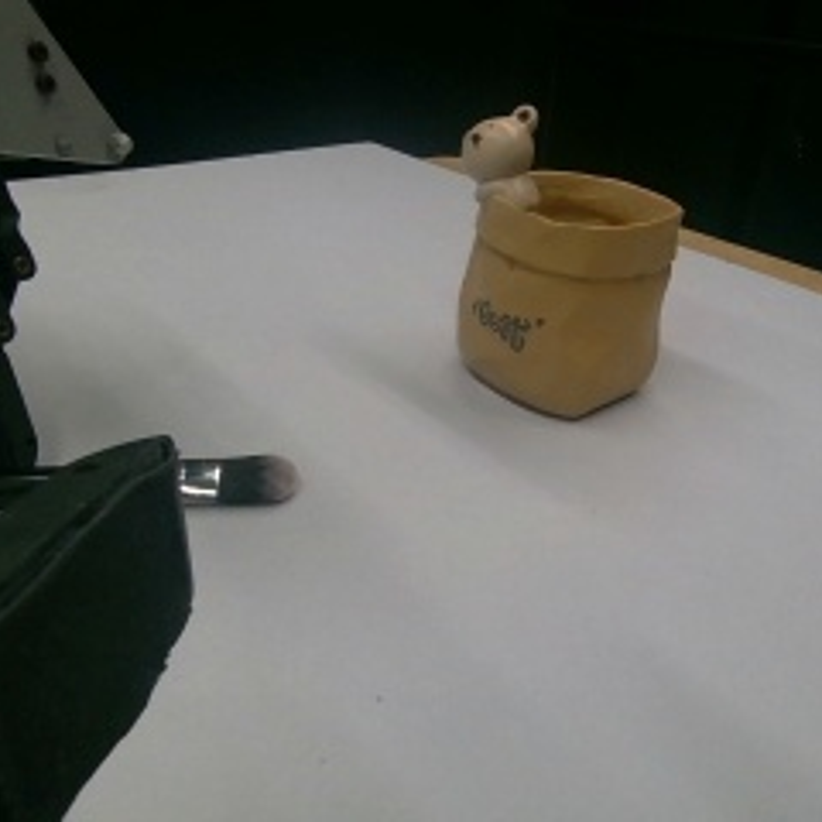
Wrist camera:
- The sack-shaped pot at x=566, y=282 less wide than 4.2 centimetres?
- No.
